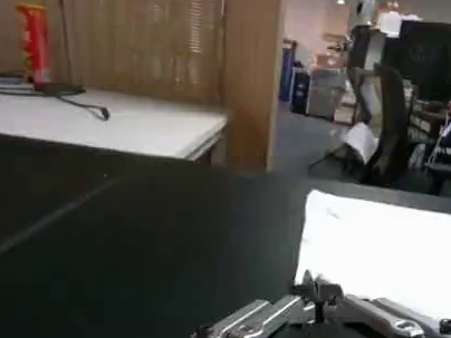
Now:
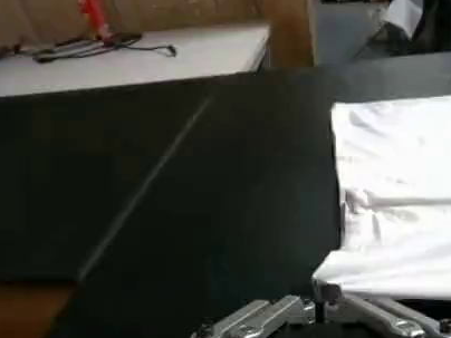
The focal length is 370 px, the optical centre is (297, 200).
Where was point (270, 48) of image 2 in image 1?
[224, 139]
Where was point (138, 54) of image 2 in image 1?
[66, 107]
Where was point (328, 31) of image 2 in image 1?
[290, 137]
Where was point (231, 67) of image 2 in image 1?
[163, 148]
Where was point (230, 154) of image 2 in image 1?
[91, 276]
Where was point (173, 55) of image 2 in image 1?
[104, 118]
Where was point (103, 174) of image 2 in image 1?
out of view
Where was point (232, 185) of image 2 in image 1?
out of view
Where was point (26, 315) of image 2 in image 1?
out of view
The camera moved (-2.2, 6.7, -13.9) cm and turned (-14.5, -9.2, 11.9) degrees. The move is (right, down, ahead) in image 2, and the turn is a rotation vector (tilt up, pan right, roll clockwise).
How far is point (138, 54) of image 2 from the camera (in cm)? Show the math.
Same point in image 1: (66, 107)
Lens distortion: small
Corrected for the turn = (66, 107) rotated by (14.5, 9.2, -11.9) degrees = (104, 58)
Shift in x = 104 − 138 = -34 px
Pixels from centre = 104 − 297 = -193 px
Depth = (focal length × move right − pixels from centre × move ahead) / shift = (370 × (-2.2) − (-193) × (-13.9)) / (-34) = (-814 − 2682.7) / (-34) = -3496.7 / (-34) = 102.8 cm
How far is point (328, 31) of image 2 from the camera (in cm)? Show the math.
Same point in image 1: (290, 137)
Lens distortion: small
Corrected for the turn = (290, 137) rotated by (14.5, 9.2, -11.9) degrees = (327, 30)
Shift in x = 327 − 328 = -1 px, too small to triangulate
Estimated depth ≈ 421.3 cm
